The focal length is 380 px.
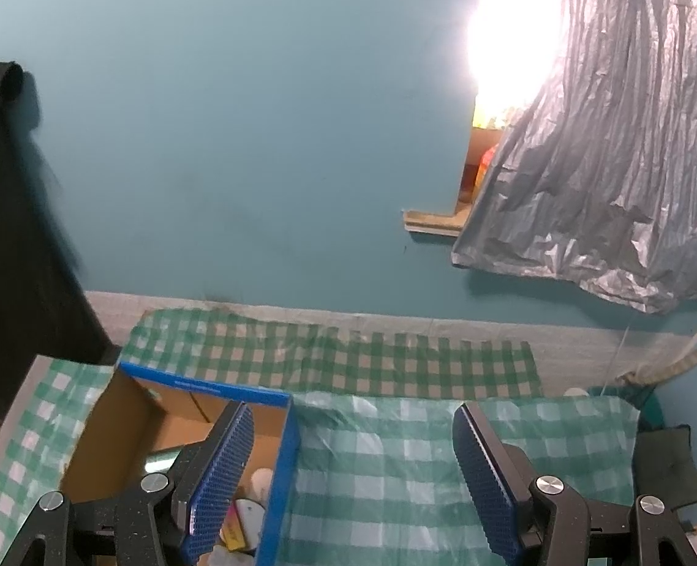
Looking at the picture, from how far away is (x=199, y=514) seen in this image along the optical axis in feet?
0.217

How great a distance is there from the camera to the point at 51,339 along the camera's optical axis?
874mm

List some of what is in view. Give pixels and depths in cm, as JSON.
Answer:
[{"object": "box", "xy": [272, 506], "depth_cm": 30.5}]

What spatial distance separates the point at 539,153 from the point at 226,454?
0.690m

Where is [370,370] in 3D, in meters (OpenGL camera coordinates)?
(0.055, -0.215, -0.912)

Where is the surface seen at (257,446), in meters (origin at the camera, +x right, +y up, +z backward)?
(-0.115, -0.202, -0.430)

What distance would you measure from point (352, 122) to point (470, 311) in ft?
1.832

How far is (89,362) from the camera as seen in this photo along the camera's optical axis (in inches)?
41.73

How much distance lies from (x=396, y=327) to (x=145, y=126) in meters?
0.780

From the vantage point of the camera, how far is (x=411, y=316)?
967 millimetres

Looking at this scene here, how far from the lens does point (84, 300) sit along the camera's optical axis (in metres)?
1.042

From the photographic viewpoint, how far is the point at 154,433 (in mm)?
430

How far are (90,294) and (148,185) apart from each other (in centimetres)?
54.6

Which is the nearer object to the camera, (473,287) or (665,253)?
(665,253)

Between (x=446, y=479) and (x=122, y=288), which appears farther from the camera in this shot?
(x=122, y=288)

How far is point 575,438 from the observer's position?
42.8 centimetres

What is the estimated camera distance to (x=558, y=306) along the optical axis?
2.932 feet

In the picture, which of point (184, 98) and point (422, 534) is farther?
point (184, 98)
